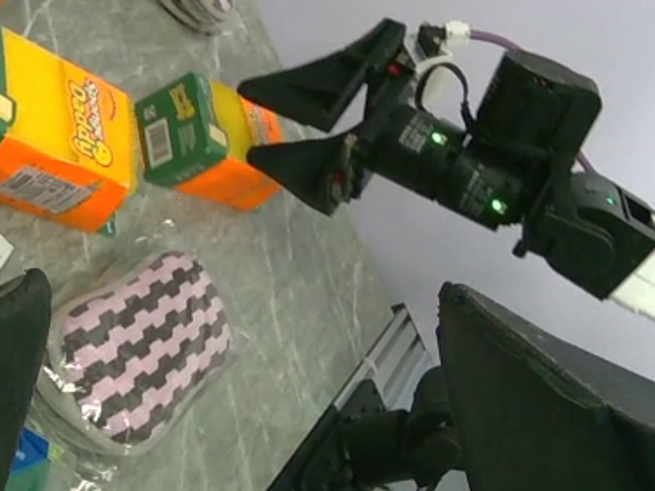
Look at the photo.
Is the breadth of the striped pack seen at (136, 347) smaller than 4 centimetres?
No.

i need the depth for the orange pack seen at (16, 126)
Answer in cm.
Approximately 36.3 centimetres.

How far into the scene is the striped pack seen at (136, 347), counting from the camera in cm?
Approximately 39.2 centimetres.

